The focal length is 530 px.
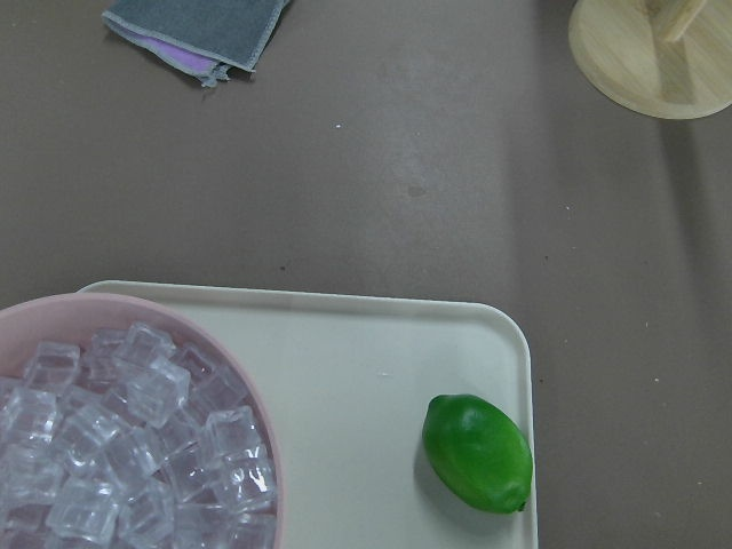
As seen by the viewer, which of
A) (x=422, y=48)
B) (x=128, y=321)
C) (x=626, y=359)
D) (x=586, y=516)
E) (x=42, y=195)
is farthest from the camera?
(x=422, y=48)

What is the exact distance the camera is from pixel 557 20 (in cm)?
44.8

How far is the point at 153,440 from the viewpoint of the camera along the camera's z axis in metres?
0.26

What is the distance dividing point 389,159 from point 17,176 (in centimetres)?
27.7

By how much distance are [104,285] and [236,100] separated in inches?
6.85

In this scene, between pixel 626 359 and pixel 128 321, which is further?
pixel 626 359

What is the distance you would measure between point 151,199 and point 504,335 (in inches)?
10.58

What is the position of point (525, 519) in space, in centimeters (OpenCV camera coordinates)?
(9.4, 14.6, 31.3)

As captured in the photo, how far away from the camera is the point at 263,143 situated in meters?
0.40

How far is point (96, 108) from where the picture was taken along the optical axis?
41.3 cm

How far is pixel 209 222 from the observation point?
38.1 cm

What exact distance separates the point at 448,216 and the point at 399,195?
1.56 inches

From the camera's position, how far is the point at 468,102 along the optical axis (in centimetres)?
41.9

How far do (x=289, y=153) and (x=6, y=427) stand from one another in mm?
249

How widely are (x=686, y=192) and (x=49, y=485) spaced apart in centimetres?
44.5

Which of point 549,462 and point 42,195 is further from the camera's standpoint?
point 42,195

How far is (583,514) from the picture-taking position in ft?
1.04

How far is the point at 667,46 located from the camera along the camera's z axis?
424 millimetres

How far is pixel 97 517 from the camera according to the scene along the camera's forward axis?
0.819 feet

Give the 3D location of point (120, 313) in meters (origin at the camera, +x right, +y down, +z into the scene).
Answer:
(-0.126, 0.021, 0.270)

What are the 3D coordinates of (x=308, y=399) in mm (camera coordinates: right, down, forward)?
(-38, 81, 337)

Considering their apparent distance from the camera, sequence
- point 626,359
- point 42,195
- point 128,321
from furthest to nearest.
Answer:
point 42,195 > point 626,359 > point 128,321

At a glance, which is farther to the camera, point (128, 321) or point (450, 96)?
point (450, 96)
